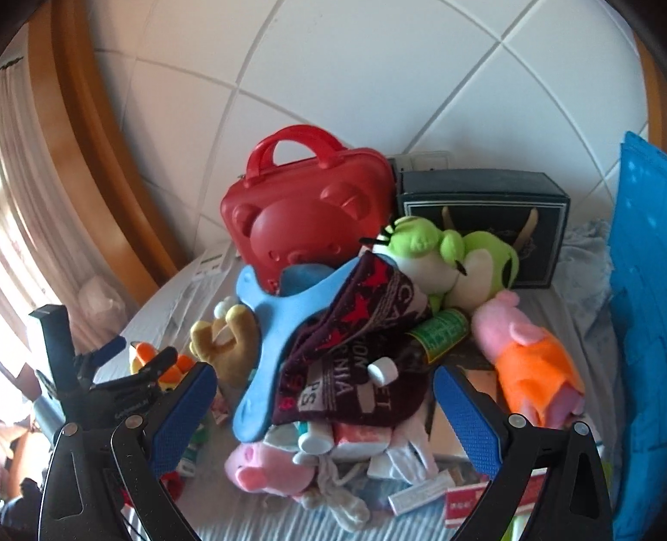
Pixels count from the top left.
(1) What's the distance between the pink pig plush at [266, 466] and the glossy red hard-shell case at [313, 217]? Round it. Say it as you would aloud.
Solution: thirty-three centimetres
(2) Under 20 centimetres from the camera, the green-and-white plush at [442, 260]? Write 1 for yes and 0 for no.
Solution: 0
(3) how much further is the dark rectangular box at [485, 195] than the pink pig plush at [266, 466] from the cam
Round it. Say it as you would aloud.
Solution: ten centimetres
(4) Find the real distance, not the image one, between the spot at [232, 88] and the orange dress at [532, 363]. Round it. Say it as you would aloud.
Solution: seventy-four centimetres
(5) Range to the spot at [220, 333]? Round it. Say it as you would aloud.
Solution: thirty-two centimetres
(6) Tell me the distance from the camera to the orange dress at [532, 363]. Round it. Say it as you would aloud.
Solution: eighteen centimetres
